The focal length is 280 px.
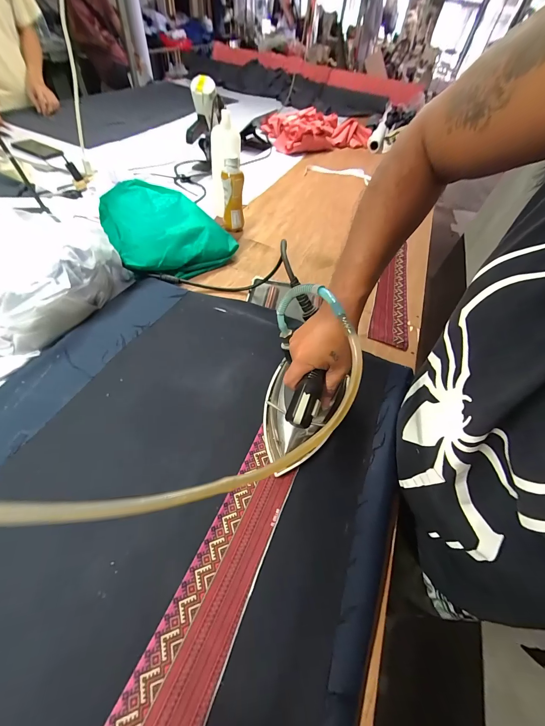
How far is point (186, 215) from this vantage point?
27.43 inches

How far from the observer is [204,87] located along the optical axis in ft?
3.09

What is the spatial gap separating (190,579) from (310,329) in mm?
327

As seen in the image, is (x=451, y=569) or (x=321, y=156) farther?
(x=321, y=156)

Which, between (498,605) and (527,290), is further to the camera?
(498,605)

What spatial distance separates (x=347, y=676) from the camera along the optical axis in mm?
287

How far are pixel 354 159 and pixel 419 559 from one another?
1.60m

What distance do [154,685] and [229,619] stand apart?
0.08 m

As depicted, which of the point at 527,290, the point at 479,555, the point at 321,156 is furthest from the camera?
the point at 321,156

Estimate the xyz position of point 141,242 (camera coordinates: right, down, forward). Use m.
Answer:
(-0.285, -0.261, 0.614)

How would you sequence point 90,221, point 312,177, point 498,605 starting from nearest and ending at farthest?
point 498,605, point 90,221, point 312,177

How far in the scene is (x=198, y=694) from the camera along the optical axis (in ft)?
0.89

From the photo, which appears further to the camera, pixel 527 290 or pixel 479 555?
pixel 479 555

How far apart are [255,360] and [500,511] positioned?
1.306ft

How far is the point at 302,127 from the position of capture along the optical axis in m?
1.28

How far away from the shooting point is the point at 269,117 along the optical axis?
1319 mm

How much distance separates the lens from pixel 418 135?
0.30 meters

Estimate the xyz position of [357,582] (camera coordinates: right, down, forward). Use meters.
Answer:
(0.101, 0.260, 0.334)

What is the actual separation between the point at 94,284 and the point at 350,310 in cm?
48.6

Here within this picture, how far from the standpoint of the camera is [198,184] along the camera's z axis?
101.8 cm

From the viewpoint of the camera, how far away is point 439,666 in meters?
0.56

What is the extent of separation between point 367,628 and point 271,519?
0.492 feet

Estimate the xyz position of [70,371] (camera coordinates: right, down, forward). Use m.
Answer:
(-0.340, 0.015, 0.476)
